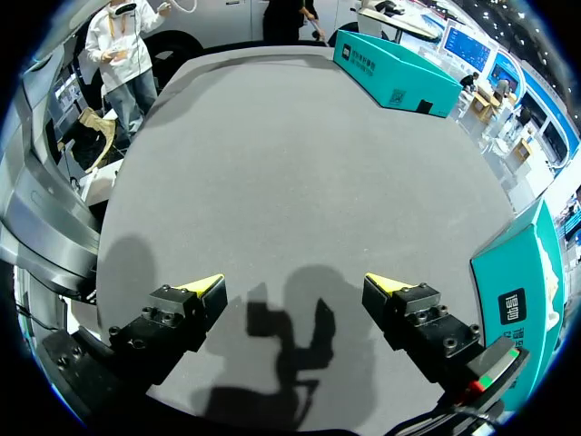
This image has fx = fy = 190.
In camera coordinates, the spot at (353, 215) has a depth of 25 cm.
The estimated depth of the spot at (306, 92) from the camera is 41 cm.
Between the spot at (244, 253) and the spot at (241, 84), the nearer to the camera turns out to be the spot at (244, 253).
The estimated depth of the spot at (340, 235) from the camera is 23 cm.
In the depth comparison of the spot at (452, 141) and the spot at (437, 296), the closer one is the spot at (437, 296).
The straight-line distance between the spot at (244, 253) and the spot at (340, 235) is 12 cm.
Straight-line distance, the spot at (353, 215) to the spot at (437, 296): 19 cm.
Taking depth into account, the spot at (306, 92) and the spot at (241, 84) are 18 cm apart.
